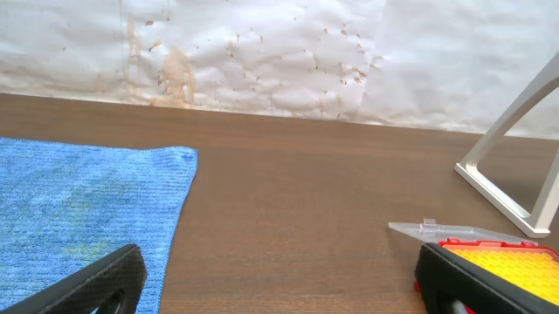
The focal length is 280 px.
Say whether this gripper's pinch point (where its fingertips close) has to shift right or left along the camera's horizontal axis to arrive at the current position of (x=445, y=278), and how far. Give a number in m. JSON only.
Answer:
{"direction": "right", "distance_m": 0.046}

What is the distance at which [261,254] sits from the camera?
0.984ft

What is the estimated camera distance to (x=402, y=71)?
0.60 metres

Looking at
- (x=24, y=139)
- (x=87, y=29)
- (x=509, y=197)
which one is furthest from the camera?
(x=87, y=29)

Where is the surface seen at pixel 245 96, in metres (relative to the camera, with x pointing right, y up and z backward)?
(-0.058, 0.130, -0.596)

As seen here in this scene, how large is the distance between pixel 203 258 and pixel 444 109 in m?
0.63

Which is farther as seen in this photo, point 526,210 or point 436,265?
point 526,210

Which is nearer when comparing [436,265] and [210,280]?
[436,265]

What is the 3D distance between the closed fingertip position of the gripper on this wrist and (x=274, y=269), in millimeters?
203

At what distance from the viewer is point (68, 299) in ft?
0.22

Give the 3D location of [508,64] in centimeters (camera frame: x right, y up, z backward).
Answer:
(51.2, 20.5, -61.0)

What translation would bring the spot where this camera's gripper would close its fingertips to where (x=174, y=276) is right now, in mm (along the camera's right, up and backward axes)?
(-94, -75, -169)

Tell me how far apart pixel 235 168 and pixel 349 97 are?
0.33 meters

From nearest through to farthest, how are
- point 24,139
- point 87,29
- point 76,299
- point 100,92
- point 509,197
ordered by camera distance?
point 76,299 → point 24,139 → point 509,197 → point 87,29 → point 100,92

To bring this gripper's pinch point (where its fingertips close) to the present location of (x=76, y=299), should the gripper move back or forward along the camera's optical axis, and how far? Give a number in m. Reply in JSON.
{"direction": "back", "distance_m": 0.026}

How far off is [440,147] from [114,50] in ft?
2.22

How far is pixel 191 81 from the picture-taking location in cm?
57.3

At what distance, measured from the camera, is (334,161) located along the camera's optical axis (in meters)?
0.48

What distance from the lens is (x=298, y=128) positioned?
57.7cm

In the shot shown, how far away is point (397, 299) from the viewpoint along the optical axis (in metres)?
0.27

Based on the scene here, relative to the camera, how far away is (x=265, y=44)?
0.55 meters

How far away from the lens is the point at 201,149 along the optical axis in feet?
1.52

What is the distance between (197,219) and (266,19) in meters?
0.39

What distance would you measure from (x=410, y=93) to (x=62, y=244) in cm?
65.8

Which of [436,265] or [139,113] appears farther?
[139,113]

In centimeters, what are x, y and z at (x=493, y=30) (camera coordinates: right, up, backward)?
(45.1, 26.0, -57.3)

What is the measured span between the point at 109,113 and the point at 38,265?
344mm
